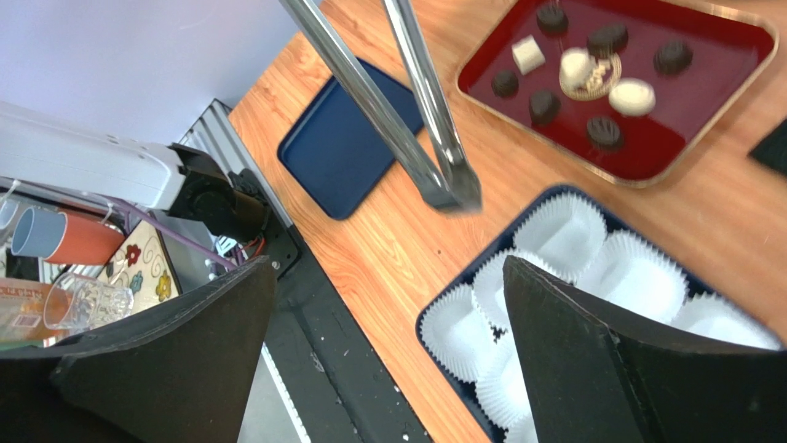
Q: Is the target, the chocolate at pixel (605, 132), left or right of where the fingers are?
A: right
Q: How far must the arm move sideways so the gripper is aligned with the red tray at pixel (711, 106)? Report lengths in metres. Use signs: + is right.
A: 0.271
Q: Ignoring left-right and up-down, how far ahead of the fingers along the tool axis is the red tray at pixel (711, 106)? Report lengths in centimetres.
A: 20.1
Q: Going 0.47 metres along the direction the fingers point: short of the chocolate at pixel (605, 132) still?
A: nope
